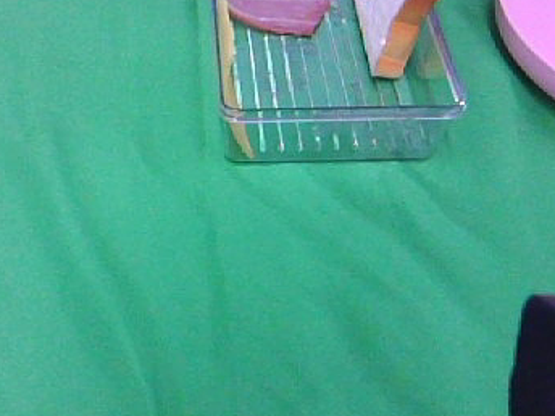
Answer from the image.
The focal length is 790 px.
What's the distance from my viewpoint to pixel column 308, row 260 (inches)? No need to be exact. 17 inches
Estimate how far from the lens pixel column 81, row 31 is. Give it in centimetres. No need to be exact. 51 centimetres
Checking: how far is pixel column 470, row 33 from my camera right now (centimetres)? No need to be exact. 54 centimetres
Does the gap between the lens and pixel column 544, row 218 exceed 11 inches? yes
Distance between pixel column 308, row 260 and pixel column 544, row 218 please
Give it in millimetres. 135 millimetres
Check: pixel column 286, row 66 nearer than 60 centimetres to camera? yes
